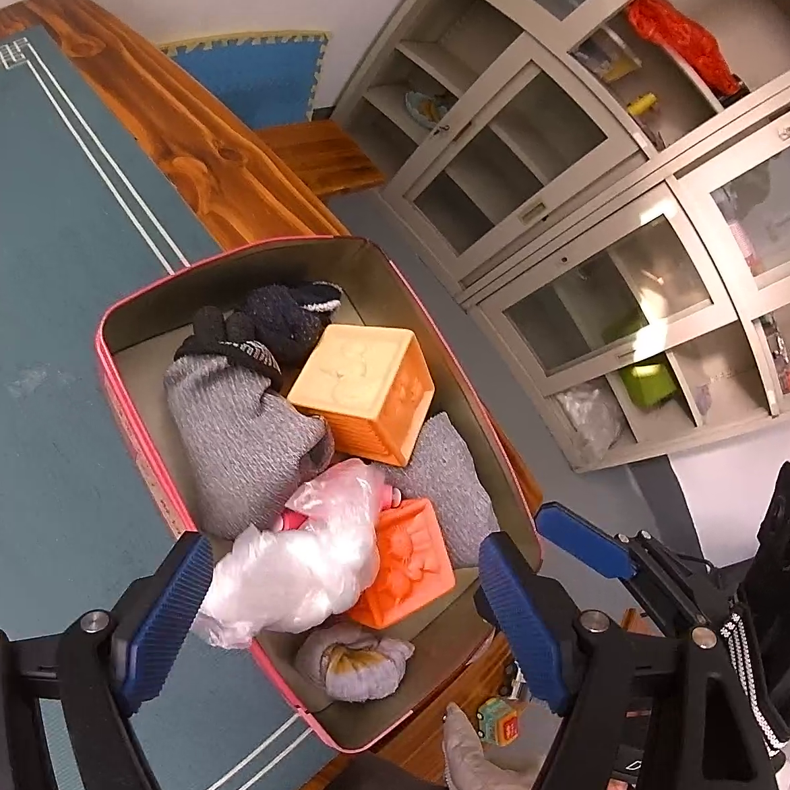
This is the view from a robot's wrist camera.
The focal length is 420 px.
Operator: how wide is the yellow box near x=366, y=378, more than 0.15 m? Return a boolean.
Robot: False
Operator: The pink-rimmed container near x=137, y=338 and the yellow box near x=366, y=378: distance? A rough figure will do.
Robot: Approximately 0.13 m
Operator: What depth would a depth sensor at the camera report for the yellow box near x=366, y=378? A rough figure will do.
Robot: Approximately 0.20 m
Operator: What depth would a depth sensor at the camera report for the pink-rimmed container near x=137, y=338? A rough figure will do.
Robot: Approximately 0.20 m
